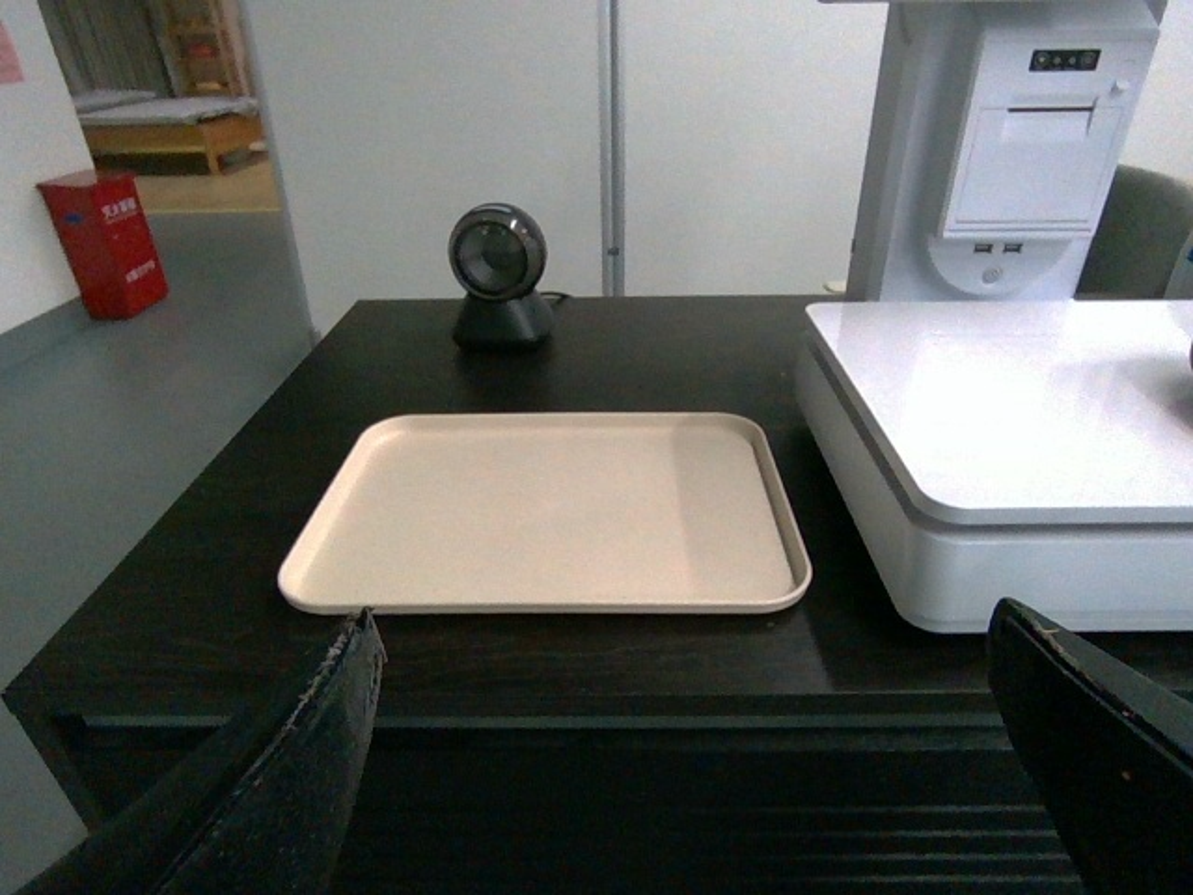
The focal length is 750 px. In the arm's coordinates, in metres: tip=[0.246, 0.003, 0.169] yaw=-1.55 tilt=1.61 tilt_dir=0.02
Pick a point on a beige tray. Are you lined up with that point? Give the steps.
Beige tray: pixel (494, 511)
Where the gripper would land if it went straight down: below the picture
Error right in the picture ≈ -0.086 m
Error up in the picture ≈ 0.347 m
Picture right, in the arm's axes = (cos(yaw), sin(yaw)) = (cos(-1.55), sin(-1.55)) = (0.021, -1.000)
Picture up, in the arm's axes = (-sin(yaw), cos(yaw)) = (1.000, 0.021)
Move = error right × picture right + error up × picture up = -0.086 × (0.021, -1.000) + 0.347 × (1.000, 0.021) = (0.345, 0.093) m
Target = tip + move = (0.246, 0.003) + (0.345, 0.093) = (0.591, 0.096) m
Distance to move = √(0.345² + 0.093²) = 0.357 m
Lined up (within 0.02 m)? 0.357 ≥ 0.02, so no
